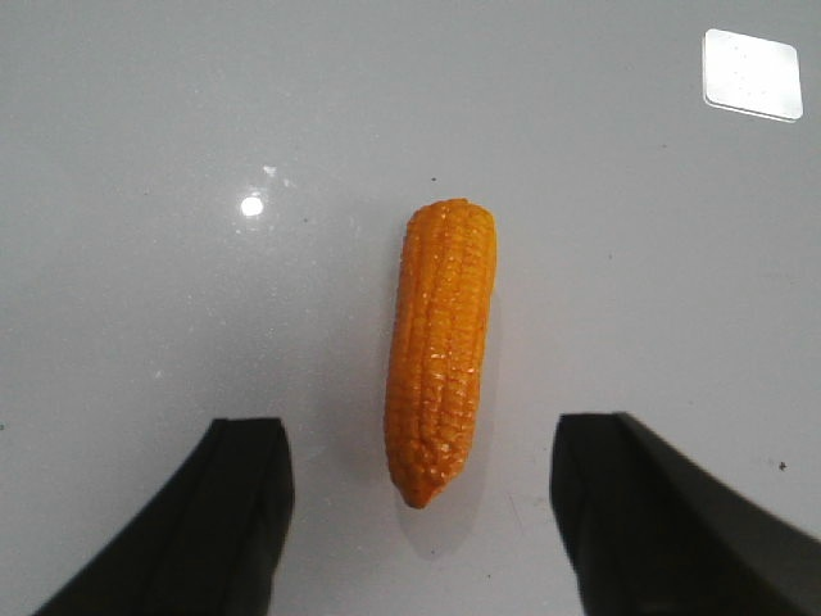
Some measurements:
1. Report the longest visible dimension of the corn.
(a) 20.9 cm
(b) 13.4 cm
b
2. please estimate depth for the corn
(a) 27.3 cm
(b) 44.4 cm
a
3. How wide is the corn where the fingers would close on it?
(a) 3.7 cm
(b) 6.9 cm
a
